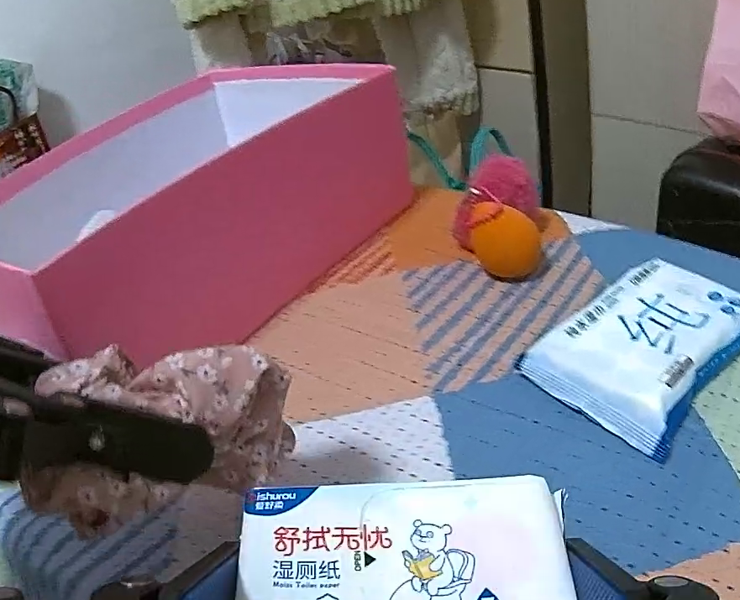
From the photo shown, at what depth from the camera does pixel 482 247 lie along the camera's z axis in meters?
0.357

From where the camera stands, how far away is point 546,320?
1.071 ft

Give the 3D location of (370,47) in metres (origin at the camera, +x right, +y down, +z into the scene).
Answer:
(-0.003, -0.596, 1.382)

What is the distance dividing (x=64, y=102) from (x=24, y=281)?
134.8cm

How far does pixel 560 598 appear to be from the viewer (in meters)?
0.107

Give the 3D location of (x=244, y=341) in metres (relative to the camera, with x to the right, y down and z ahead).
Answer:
(-0.073, 0.023, 0.361)

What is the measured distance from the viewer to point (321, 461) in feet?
0.884

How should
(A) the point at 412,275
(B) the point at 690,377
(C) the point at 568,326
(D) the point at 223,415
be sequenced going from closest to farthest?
(D) the point at 223,415 → (B) the point at 690,377 → (C) the point at 568,326 → (A) the point at 412,275

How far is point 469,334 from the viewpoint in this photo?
328mm

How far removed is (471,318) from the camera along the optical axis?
1.118 ft

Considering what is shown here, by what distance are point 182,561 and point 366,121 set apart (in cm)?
29.4

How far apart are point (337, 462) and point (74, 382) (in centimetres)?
12.9

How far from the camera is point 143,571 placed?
0.759 feet

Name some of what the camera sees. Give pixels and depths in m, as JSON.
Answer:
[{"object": "cloth", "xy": [217, 400], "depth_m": 0.192}]

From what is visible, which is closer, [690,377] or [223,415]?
[223,415]

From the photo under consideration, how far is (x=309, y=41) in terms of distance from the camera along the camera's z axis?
148.7 cm

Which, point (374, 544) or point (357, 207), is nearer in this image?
point (374, 544)

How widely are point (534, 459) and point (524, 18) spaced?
3.713ft
